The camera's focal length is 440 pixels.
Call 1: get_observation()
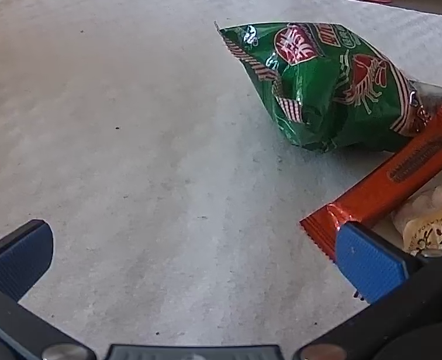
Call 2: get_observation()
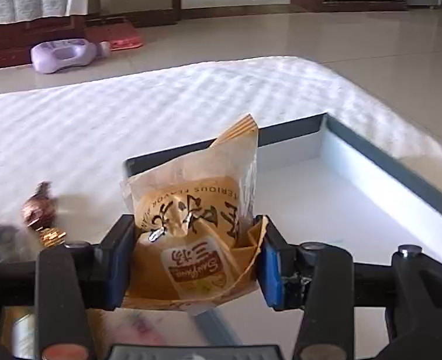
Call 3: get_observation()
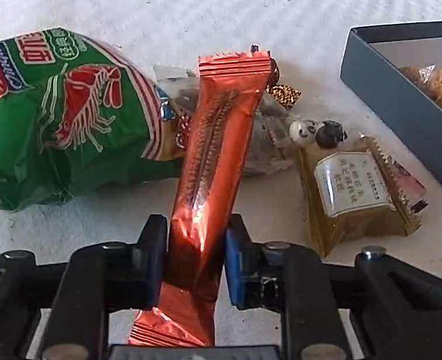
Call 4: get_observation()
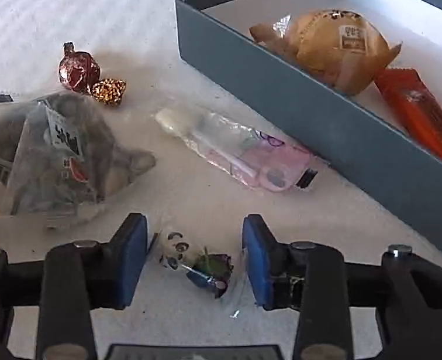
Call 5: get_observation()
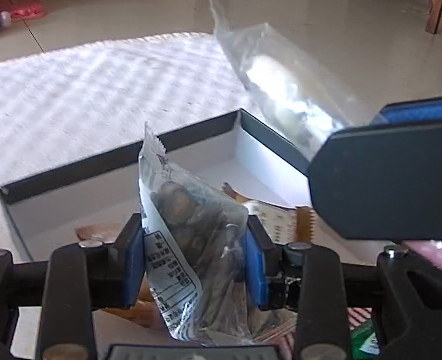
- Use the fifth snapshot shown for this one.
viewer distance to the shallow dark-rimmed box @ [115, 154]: 0.245 metres
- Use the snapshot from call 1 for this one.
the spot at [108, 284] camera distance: 0.205 metres
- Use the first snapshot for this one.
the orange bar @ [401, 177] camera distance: 0.234 metres
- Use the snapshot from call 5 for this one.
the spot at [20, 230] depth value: 0.219 metres
